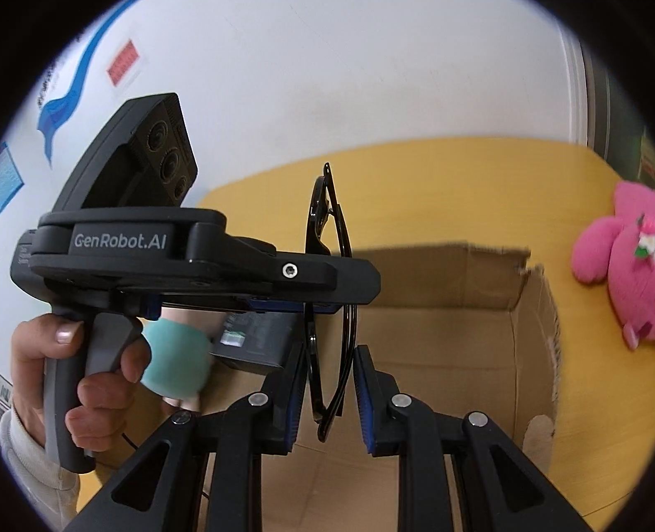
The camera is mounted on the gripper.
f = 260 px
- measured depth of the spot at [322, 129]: 71 cm.
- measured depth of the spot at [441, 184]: 46 cm.
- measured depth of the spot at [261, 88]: 63 cm.
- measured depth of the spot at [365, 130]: 68 cm.
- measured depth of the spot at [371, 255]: 28 cm.
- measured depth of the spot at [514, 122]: 50 cm.
